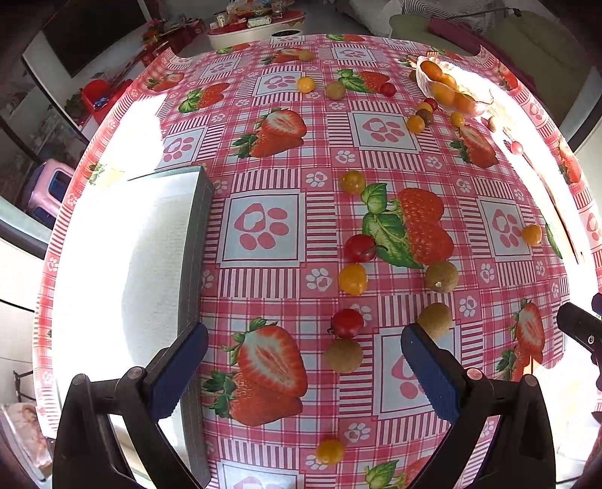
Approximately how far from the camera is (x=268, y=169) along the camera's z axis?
0.21 metres

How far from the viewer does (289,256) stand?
184 millimetres

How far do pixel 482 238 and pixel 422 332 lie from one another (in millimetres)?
153

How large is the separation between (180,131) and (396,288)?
32.5 cm

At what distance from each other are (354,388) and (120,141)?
1.497 ft

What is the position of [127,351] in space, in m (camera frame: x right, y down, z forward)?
(-0.168, 0.090, 0.161)

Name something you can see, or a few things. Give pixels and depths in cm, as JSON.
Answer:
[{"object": "brown fruit", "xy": [343, 356], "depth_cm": 14.3}, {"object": "yellow tomato", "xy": [353, 279], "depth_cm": 15.8}, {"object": "red tomato", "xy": [346, 322], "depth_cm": 14.8}, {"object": "strawberry-print tablecloth", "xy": [263, 225], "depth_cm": 19.4}]

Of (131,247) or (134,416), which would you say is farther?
(131,247)

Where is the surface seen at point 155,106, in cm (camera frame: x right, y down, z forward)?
(-27.2, -27.8, 29.6)

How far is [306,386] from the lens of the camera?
15.1cm

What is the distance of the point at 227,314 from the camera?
0.565 feet

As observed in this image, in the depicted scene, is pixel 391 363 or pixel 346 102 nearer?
pixel 391 363

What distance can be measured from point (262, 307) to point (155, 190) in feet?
0.56

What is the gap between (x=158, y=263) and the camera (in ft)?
0.62

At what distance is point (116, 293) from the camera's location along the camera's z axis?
0.18m

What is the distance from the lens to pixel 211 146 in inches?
9.28

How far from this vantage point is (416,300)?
0.538 feet

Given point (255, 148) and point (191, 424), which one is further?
point (255, 148)
